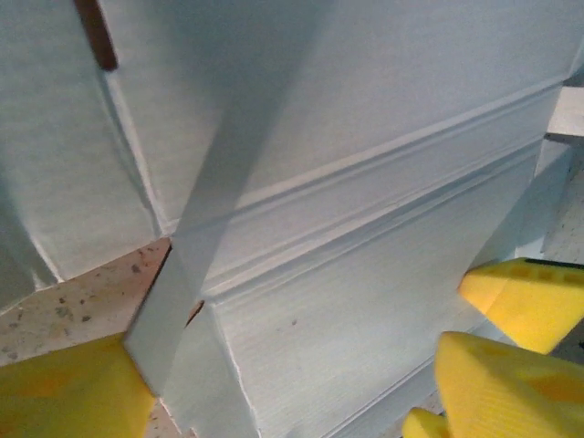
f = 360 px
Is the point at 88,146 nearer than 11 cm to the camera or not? yes
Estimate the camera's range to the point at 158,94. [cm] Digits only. 8.4
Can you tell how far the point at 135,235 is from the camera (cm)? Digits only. 9.5
